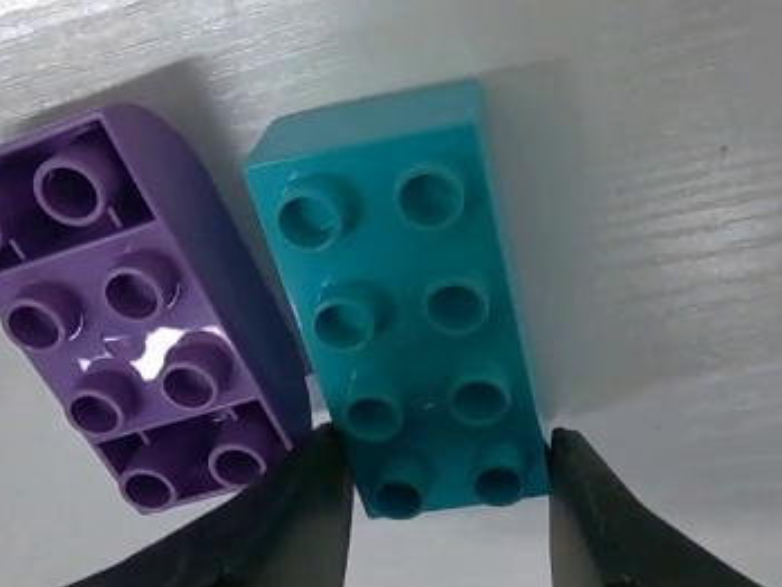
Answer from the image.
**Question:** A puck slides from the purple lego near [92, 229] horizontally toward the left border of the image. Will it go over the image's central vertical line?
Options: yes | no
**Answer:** no

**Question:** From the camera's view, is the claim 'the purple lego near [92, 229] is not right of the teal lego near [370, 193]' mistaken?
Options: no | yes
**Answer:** no

